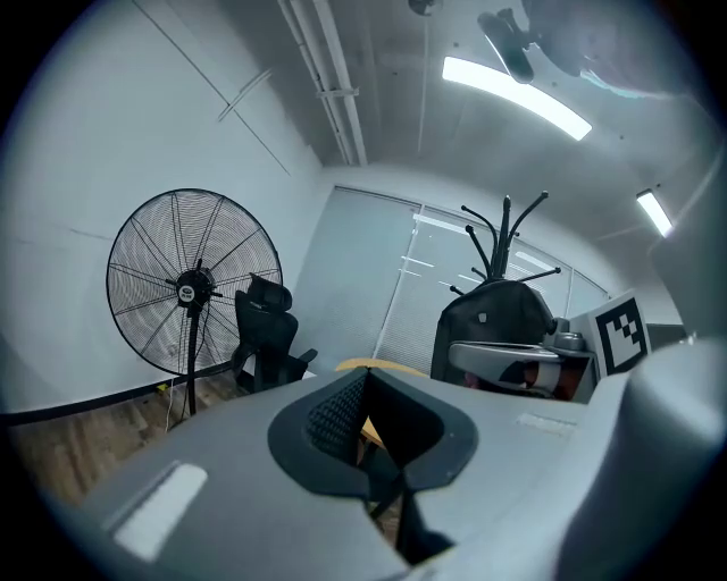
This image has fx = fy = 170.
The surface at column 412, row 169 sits 171.4 cm from the camera.
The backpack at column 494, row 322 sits 34.6 cm from the camera.
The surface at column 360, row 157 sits 166.3 cm from the camera.
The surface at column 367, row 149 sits 179.9 cm from the camera.
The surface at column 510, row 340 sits 31.1 cm from the camera.
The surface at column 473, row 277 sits 157.6 cm from the camera.
